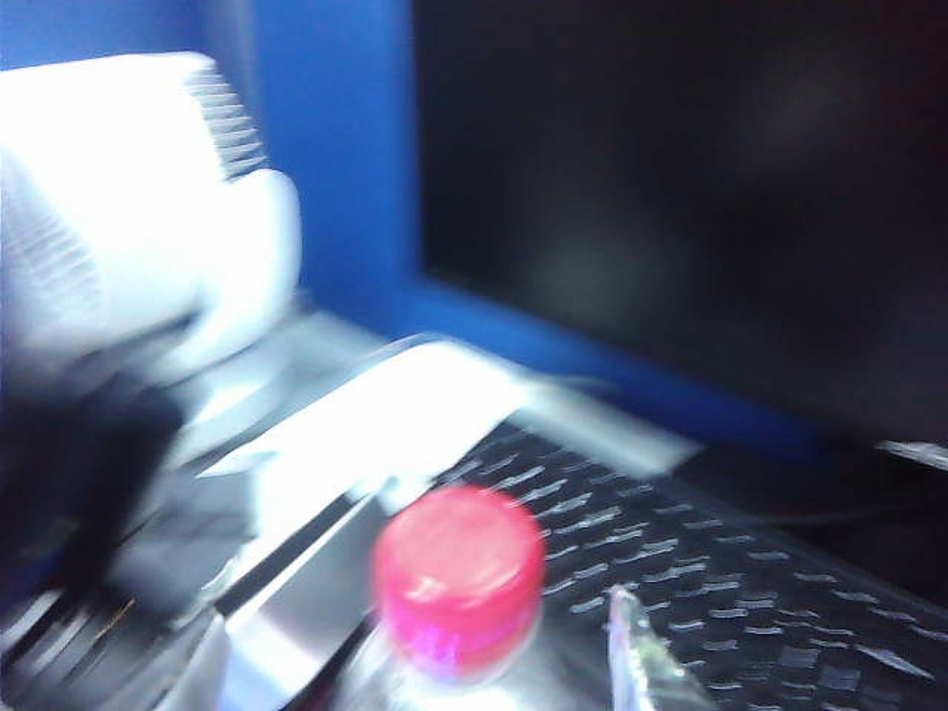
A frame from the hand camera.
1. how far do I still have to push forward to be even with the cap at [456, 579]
1.0 inches
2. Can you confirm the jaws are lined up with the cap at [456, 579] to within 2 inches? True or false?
true
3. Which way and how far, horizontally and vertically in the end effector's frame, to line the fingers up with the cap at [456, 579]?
right 0.1 inches / down 1.0 inches
